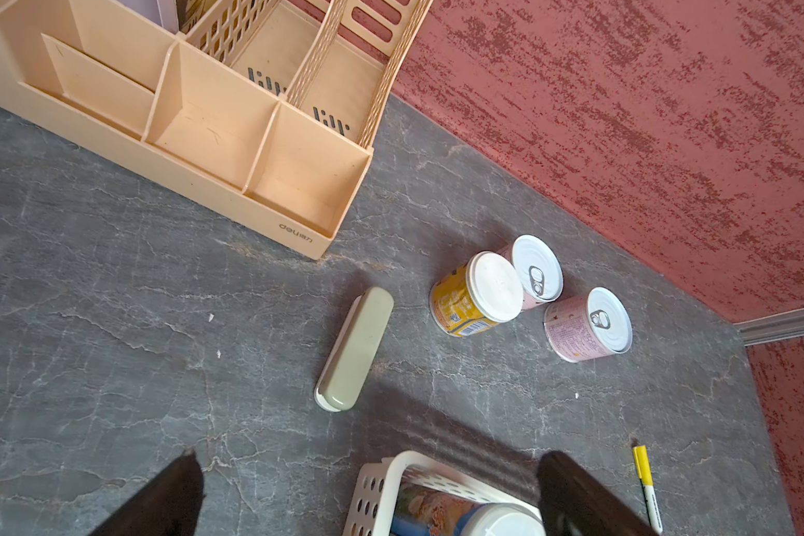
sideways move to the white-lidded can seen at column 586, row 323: Right by 25.0 centimetres.
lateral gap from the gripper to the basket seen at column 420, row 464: Right by 3.3 centimetres.
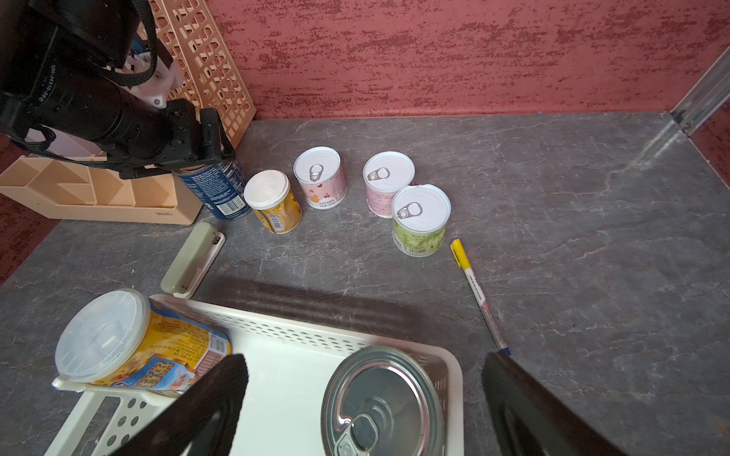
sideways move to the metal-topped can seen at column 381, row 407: Right by 1.4 centimetres.
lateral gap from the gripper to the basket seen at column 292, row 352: Left by 8.5 centimetres.
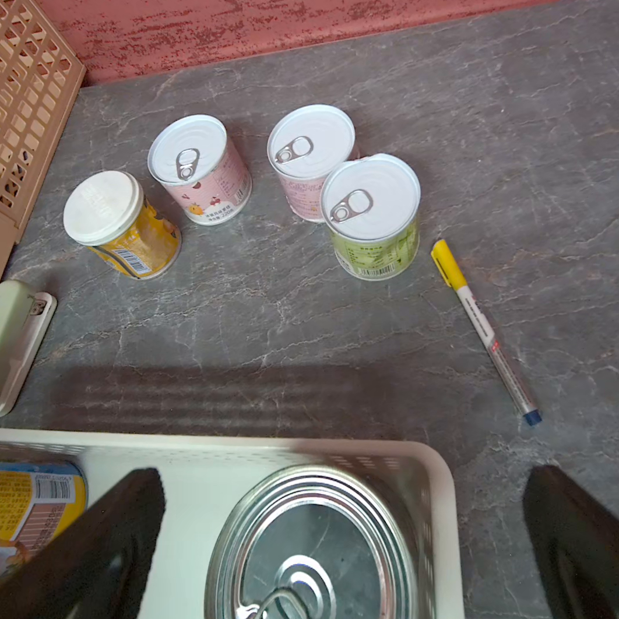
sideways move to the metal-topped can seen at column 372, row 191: Right by 2.4 centimetres.
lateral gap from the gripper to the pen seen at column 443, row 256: Right by 8.4 centimetres.
